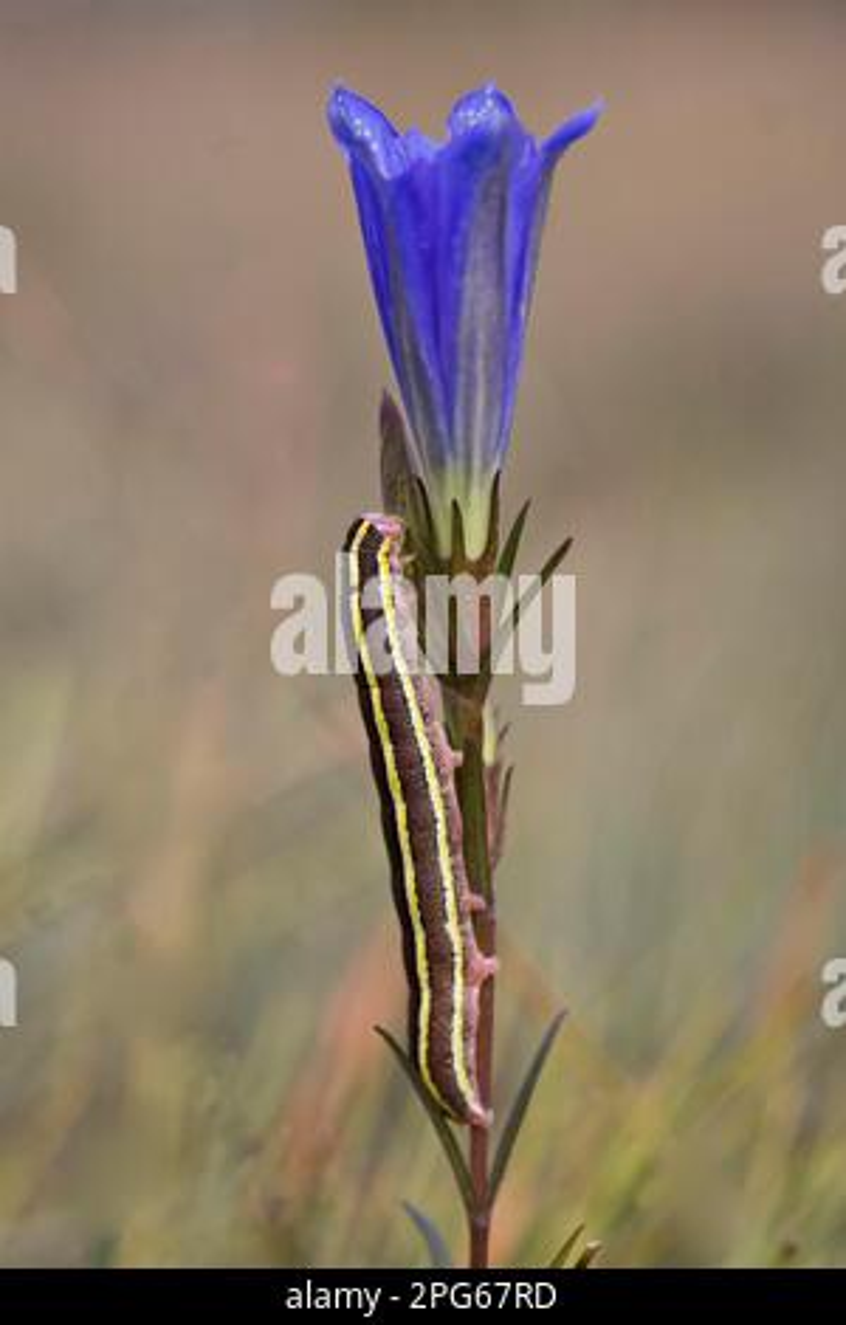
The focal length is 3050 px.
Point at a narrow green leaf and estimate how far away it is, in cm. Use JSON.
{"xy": [523, 1103], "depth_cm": 21.2}
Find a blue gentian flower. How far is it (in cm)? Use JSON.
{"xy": [455, 277], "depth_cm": 20.8}
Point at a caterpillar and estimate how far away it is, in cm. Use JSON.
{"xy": [418, 821], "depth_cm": 21.3}
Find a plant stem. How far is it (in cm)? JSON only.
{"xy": [486, 943], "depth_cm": 21.5}
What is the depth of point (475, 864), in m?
0.212
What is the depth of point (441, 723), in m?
0.212
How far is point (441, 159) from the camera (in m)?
0.206
